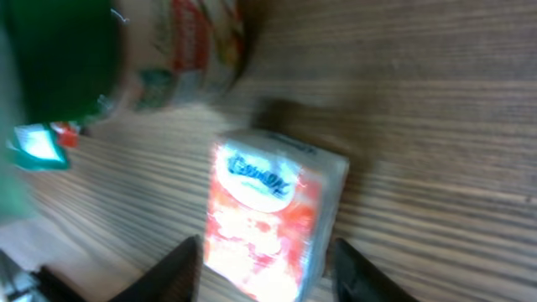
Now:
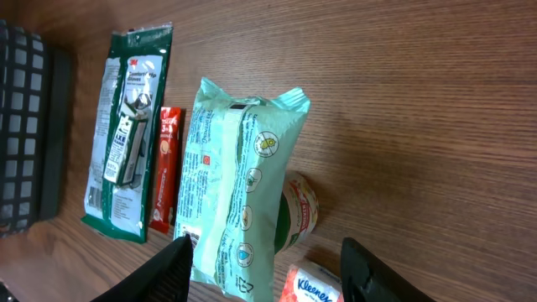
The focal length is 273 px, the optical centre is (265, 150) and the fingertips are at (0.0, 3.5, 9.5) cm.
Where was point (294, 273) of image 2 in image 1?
[218, 150]
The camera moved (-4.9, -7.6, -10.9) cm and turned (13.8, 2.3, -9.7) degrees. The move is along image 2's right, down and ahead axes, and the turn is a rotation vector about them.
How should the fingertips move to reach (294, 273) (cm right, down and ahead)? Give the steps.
In image 1: (218, 150)
Lens distortion: small
Corrected for the turn = (218, 150) rotated by (-13.8, -2.3, 9.7) degrees = (200, 208)
Disparity in x = 200 - 294 = -94 px
Pixels from centre = 200 - 265 = -65 px
Depth = (focal length * move right - pixels from centre * move ahead) / disparity = (273 * (-4.9) - (-65) * (-10.9)) / (-94) = (-1337.7 - 708.5) / (-94) = -2046.2 / (-94) = 21.8 cm
Right of the camera = (x - centre x) * depth / focal length = (294 - 265) * 21.8 / 273 = 2.3 cm
Down from the camera = (y - centre y) * depth / focal length = (273 - 150) * 21.8 / 273 = 9.8 cm
From the fingertips = (right, down, depth) - fingertips = (2.3, 9.8, 21.8) - (0.0, 3.5, 9.5) = (2.3, 6.3, 12.3) cm
Between the fingers? no
